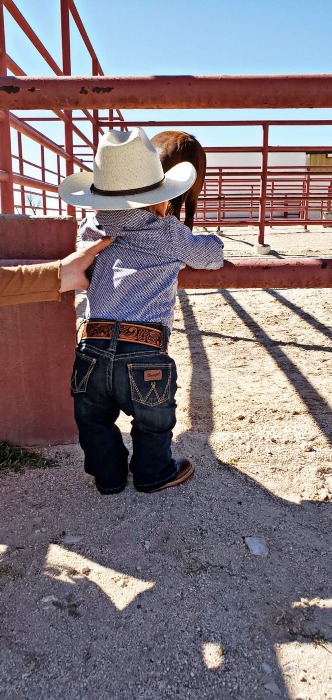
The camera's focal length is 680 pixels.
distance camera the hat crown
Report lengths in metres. Roughly 1.49 meters.
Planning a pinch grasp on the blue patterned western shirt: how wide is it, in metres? Roughly 0.29 meters.
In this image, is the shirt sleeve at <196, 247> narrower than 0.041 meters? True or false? False.
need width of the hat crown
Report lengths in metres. Roughly 0.15 meters.
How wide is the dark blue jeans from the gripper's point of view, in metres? Roughly 0.23 meters.
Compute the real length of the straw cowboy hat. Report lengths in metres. Roughly 0.30 meters.
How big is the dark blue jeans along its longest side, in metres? Roughly 0.38 meters.
